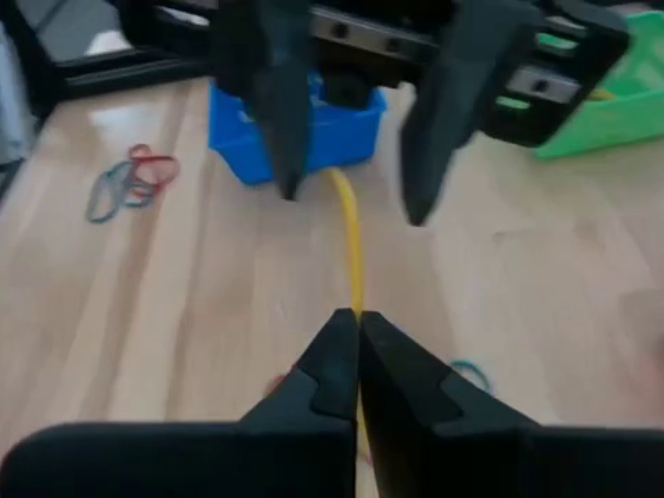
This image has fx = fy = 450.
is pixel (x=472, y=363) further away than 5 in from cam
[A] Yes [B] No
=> A
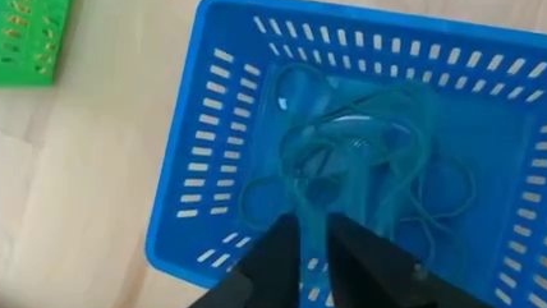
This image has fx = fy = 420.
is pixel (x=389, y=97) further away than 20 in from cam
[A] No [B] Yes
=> A
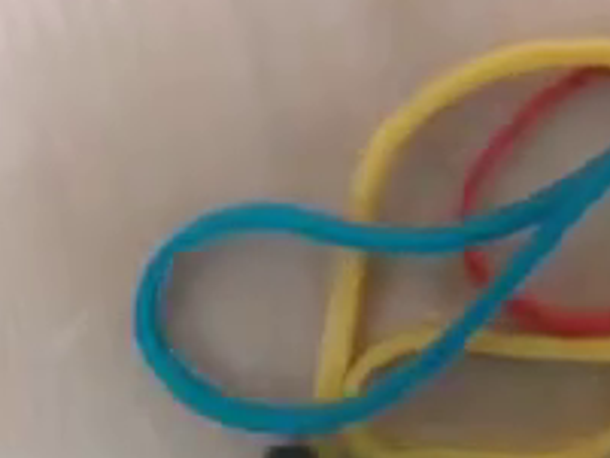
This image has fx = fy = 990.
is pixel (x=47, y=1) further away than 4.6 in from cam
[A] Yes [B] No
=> B
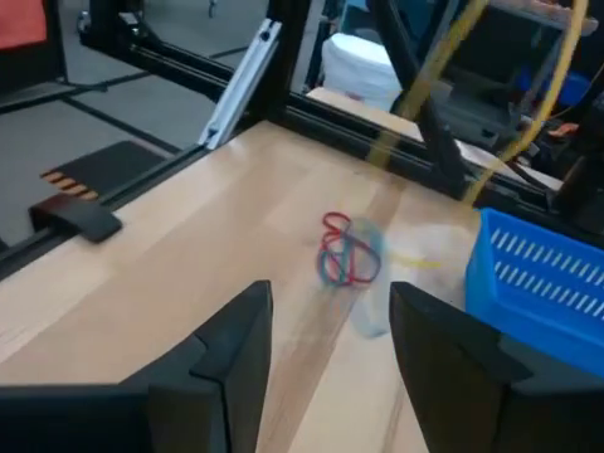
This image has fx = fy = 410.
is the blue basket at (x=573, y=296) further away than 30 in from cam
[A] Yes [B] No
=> B
